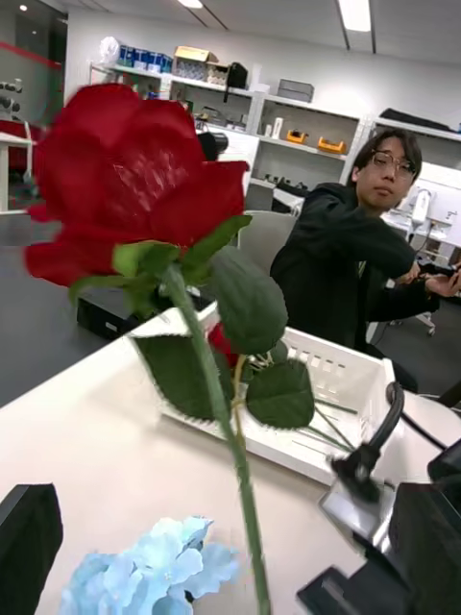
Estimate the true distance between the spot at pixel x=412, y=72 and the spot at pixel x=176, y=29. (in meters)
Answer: 3.37
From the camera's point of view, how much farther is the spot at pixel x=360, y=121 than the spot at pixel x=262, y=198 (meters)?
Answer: 1.88
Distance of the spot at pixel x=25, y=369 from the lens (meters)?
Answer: 1.83
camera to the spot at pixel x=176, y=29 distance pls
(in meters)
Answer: 5.46
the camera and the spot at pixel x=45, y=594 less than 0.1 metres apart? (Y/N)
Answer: N
